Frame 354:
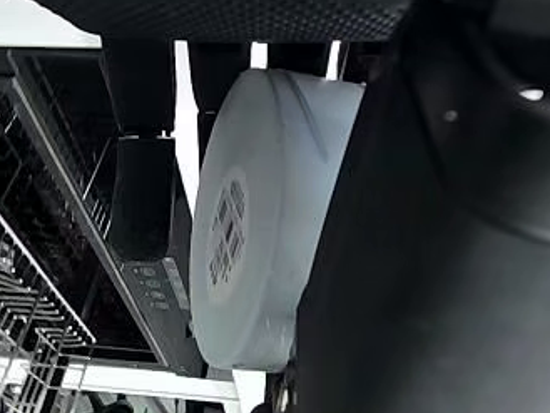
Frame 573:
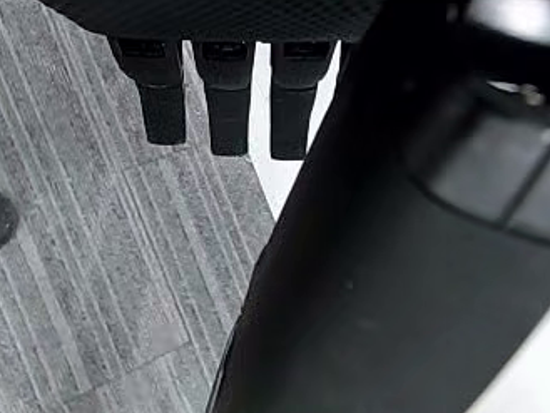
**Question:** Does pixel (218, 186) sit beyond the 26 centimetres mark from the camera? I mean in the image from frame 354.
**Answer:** Nope.

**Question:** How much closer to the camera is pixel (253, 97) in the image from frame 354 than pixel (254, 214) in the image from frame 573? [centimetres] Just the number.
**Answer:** 53.5

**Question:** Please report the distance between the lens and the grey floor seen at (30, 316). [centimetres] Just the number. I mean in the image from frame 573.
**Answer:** 53.5

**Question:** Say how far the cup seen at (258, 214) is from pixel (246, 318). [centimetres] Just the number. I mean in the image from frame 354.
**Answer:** 1.8

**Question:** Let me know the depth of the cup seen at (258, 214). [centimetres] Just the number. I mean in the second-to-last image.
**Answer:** 8.9

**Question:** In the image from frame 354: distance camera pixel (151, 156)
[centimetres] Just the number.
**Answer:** 14.6

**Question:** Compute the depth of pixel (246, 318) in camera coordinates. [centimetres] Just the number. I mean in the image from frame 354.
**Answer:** 8.8

